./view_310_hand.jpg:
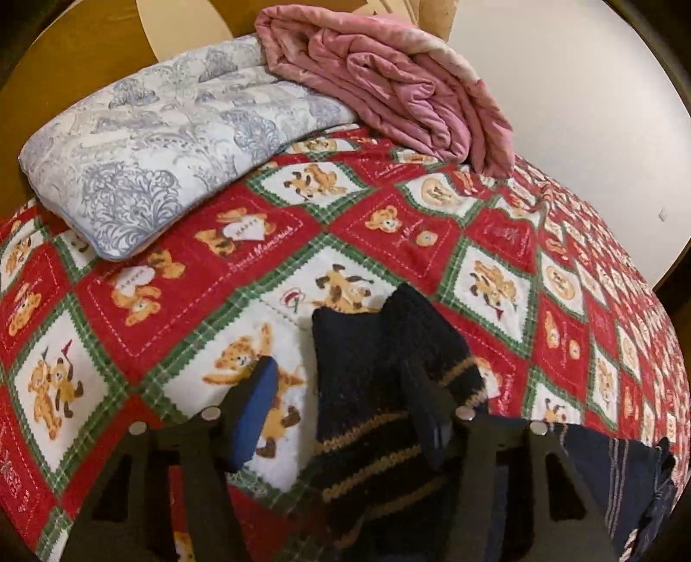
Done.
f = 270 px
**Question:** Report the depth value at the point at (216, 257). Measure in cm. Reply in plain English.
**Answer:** I'd estimate 15.0 cm.

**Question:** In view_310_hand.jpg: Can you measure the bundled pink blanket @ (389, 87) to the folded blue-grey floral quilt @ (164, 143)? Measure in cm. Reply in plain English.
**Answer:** I get 31.6 cm.

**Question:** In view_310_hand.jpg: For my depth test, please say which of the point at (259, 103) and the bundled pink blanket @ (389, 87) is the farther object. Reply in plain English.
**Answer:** The bundled pink blanket @ (389, 87), I'd say.

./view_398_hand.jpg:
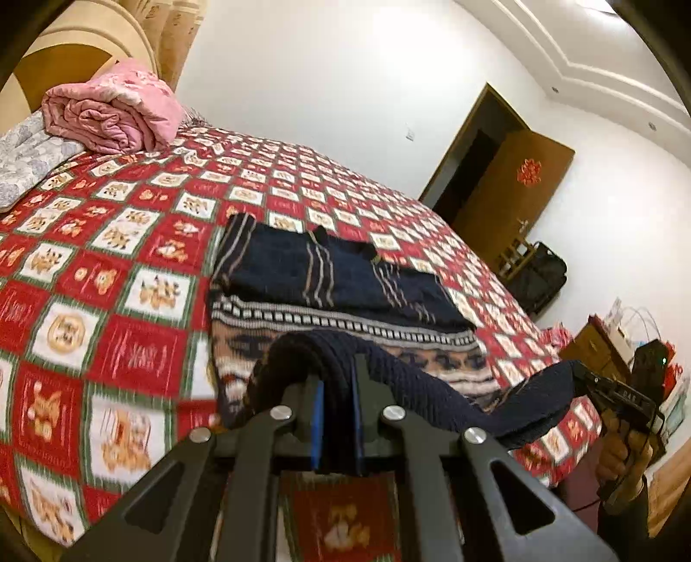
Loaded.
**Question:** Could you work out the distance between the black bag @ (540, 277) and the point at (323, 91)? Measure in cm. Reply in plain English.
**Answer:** Roughly 247.2 cm in a straight line.

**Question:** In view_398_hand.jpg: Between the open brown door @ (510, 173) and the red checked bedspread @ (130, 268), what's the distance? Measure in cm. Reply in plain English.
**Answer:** Looks like 330.2 cm.

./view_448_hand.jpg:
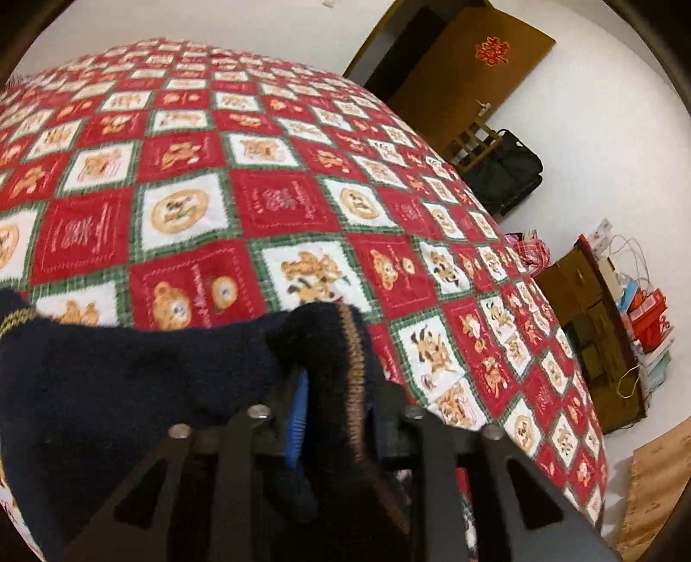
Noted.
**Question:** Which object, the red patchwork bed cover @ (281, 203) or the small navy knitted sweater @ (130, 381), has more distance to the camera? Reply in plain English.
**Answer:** The red patchwork bed cover, it's more distant.

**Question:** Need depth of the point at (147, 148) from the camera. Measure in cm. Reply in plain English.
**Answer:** Somewhere near 20.0 cm.

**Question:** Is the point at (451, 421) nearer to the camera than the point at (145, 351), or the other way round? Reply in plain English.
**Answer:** the point at (145, 351)

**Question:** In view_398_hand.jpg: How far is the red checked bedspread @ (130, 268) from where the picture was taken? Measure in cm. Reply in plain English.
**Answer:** Close to 25.7 cm.

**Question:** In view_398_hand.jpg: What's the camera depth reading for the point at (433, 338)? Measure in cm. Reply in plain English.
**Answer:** Close to 43.7 cm.

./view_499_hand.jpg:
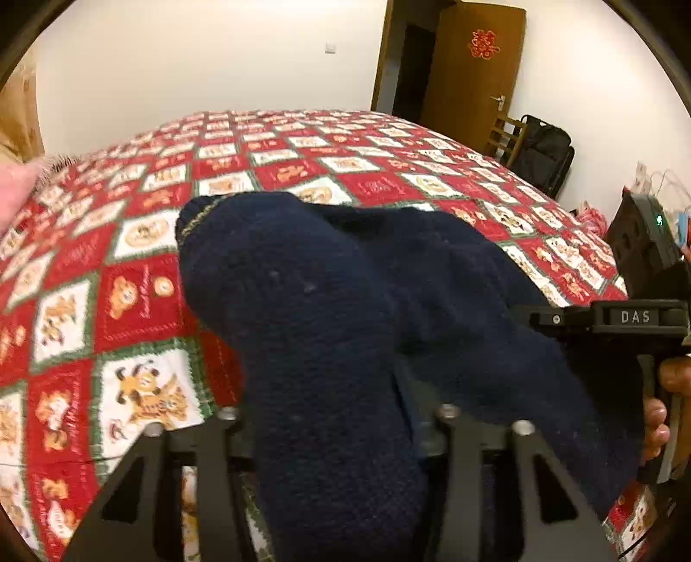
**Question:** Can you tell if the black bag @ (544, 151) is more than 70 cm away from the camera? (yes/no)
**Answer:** Yes

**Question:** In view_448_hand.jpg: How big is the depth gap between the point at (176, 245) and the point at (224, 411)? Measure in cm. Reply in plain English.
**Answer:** About 4.8 cm.

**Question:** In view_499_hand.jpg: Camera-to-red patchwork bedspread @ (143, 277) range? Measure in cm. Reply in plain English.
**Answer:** I'd say 18.2 cm.

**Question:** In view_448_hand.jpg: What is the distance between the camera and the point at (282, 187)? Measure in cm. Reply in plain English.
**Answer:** Estimated at 24.5 cm.

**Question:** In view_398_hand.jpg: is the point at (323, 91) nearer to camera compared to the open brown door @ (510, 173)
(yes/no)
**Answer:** Yes

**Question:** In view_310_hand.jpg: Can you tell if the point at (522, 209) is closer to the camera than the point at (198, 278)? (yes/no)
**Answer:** No

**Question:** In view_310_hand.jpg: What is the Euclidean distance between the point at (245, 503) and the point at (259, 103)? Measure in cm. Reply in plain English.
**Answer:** My estimate is 36.3 cm.

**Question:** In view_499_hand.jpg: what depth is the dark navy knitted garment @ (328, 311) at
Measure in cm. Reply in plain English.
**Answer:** Somewhere near 8.2 cm.

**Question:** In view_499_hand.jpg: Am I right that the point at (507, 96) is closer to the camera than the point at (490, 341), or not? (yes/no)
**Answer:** No

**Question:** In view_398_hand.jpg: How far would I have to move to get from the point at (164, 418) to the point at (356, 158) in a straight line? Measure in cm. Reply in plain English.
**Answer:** Straight line: 242.3 cm.

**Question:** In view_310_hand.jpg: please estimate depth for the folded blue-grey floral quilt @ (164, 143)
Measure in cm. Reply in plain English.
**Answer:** Maybe 14.0 cm.

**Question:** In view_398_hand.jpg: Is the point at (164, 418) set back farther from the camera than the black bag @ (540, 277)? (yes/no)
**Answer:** No

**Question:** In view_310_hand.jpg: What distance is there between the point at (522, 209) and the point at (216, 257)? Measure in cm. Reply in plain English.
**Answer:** Best guess: 39.6 cm.

